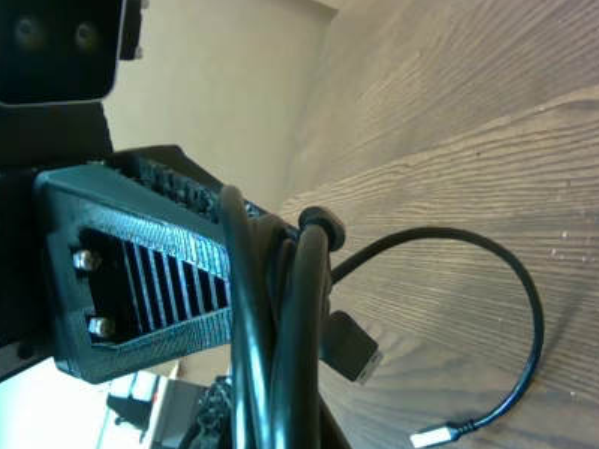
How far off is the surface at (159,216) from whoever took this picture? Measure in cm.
12.5
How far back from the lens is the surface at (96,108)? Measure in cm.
17.3
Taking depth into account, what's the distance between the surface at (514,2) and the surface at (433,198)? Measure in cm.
15.6
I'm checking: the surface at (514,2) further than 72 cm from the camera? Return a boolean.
False
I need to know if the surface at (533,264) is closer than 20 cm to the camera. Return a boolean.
False
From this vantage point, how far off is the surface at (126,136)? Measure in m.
0.884
